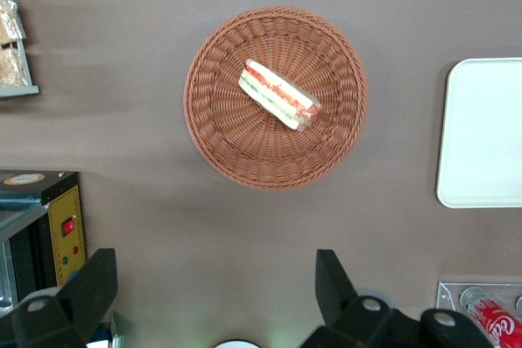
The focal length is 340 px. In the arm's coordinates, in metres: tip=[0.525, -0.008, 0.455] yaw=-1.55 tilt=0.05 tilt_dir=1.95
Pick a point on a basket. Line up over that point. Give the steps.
Basket: pixel (240, 138)
Where the gripper would land: (247, 129)
Gap right in the picture ≈ -0.013 m
Gap up in the picture ≈ -0.017 m
Picture right, in the arm's axes = (cos(yaw), sin(yaw)) = (cos(-1.55), sin(-1.55)) = (0.021, -1.000)
Picture up, in the arm's axes = (-sin(yaw), cos(yaw)) = (1.000, 0.021)
Move = gap right × picture right + gap up × picture up = -0.013 × (0.021, -1.000) + (-0.017) × (1.000, 0.021) = (-0.017, 0.013) m
Target = tip + move = (0.525, -0.008) + (-0.017, 0.013) = (0.508, 0.005) m
Length of the move = √((-0.017)² + 0.013²) = 0.021 m
Already lined up (within 0.02 m)? 0.021 ≥ 0.02, so no
